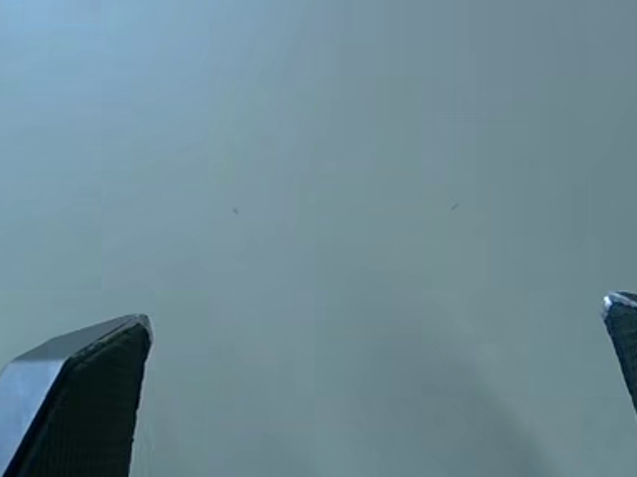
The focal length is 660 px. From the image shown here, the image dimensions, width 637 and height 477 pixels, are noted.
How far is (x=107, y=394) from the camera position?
8.1 cm

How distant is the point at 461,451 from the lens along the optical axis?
129mm

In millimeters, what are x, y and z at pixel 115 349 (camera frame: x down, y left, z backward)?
(14, 26, -85)

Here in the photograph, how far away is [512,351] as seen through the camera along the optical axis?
0.140 meters

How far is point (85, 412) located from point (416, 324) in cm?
8.8

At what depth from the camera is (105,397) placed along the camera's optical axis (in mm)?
81

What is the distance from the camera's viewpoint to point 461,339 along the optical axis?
0.471 ft

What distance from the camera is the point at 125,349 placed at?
0.089 metres

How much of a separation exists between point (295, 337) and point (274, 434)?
0.91 inches

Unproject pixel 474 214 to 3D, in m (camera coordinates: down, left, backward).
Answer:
(-0.006, -0.039, -0.164)

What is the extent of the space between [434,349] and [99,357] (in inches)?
3.27

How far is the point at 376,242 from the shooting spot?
161 millimetres

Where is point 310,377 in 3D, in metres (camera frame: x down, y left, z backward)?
(0.030, 0.002, -0.140)

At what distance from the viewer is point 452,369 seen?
5.48 inches

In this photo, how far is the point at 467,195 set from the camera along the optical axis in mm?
168
